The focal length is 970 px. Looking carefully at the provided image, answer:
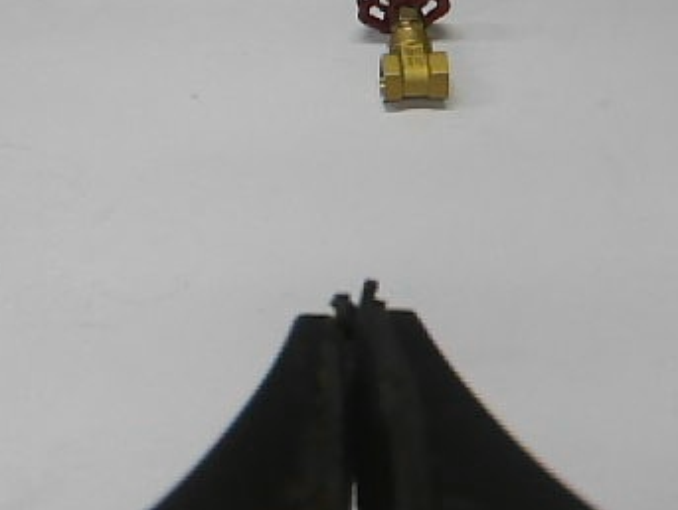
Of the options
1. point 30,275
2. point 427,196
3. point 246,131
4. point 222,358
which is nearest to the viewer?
point 222,358

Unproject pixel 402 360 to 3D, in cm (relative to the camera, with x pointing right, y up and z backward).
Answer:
(0.7, -1.2, -10.9)

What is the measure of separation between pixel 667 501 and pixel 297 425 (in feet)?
0.967

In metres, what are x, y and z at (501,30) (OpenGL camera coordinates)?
(0.092, 0.126, -0.536)

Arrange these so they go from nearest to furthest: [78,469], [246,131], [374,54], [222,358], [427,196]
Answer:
[78,469]
[222,358]
[427,196]
[246,131]
[374,54]

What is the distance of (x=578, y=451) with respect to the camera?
1.208ft

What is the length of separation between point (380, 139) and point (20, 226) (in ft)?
0.572

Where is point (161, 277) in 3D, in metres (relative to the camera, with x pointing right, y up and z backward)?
(-0.077, -0.010, -0.423)

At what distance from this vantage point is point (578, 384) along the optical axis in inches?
15.24

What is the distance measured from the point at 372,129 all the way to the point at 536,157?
0.270 feet

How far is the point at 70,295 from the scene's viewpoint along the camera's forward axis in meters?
0.416

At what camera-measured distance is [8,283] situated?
1.380ft

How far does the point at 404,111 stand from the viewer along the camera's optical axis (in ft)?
1.617

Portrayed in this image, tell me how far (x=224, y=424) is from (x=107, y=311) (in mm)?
75

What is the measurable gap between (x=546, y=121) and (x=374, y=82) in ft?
0.304

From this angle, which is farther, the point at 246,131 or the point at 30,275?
the point at 246,131

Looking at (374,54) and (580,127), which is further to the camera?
(374,54)

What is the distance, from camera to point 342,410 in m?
0.104

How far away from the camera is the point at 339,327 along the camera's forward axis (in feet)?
0.403

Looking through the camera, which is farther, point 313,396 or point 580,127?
point 580,127

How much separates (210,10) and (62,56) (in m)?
0.087

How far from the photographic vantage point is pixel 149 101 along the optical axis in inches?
19.64

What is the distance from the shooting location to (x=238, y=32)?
538 millimetres
